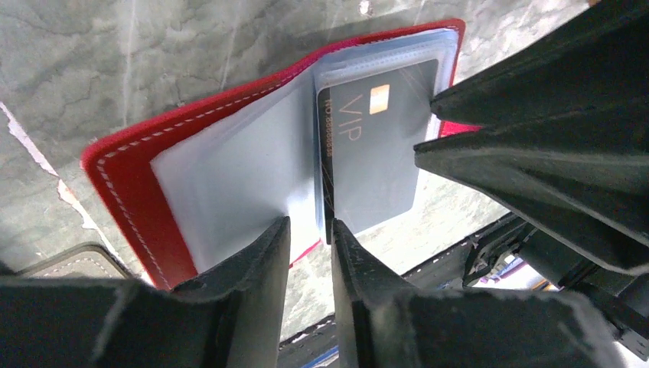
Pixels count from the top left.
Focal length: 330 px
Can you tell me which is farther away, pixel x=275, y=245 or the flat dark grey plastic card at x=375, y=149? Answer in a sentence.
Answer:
I think the flat dark grey plastic card at x=375, y=149.
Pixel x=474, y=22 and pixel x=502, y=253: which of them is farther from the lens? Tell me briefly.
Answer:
Farther: pixel x=502, y=253
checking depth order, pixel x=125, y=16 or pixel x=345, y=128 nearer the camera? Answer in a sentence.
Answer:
The nearer one is pixel x=125, y=16.
